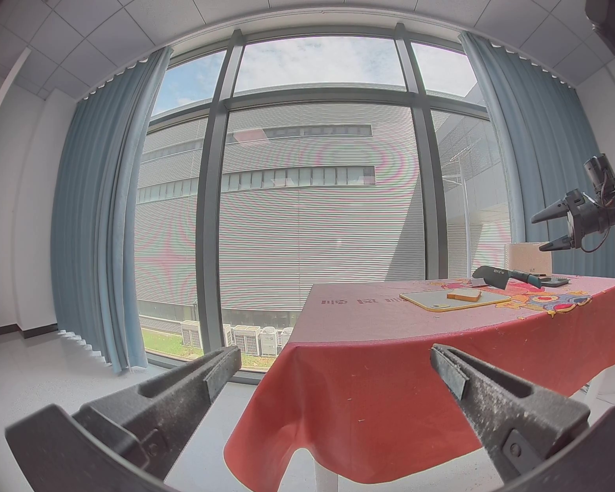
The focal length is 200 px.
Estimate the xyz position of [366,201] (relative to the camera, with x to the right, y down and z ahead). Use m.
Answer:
(0.347, -0.269, 1.183)

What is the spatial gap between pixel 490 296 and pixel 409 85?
1496 millimetres

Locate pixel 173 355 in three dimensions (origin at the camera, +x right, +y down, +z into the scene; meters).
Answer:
(-1.009, 0.800, 1.274)

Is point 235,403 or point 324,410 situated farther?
point 235,403

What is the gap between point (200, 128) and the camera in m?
1.248

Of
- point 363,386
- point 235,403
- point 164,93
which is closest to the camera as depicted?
point 363,386

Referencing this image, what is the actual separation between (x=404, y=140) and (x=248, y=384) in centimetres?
197.8

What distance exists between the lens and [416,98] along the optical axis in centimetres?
106.9

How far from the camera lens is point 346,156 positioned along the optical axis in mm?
1193

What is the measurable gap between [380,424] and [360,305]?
0.253 meters

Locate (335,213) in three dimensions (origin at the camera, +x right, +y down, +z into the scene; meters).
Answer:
(0.166, -0.193, 1.200)

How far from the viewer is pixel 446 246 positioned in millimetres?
1008

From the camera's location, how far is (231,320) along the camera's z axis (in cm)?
125.6

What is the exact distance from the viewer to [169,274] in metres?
1.266

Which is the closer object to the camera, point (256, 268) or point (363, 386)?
point (363, 386)

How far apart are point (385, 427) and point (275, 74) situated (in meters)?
1.886

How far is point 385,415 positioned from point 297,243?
1048 mm

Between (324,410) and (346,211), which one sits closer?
(324,410)

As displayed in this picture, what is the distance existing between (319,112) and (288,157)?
1.243 feet

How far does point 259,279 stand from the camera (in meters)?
1.241

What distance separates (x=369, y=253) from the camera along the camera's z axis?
3.877ft

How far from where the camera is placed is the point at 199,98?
123.4 centimetres

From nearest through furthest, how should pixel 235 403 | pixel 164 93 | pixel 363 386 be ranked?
pixel 363 386
pixel 235 403
pixel 164 93
